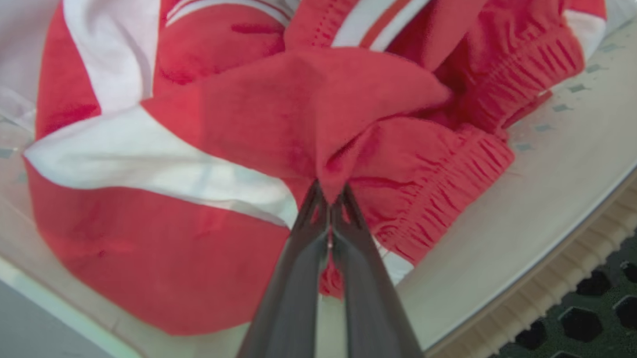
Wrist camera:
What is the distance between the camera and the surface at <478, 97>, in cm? 12.0 cm
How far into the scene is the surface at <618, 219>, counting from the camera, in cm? 8.7 cm
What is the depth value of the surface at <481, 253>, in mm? 112 mm
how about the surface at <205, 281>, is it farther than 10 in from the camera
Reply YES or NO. NO
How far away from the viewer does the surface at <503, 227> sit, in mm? 113 mm
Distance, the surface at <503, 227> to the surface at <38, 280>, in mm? 168 mm
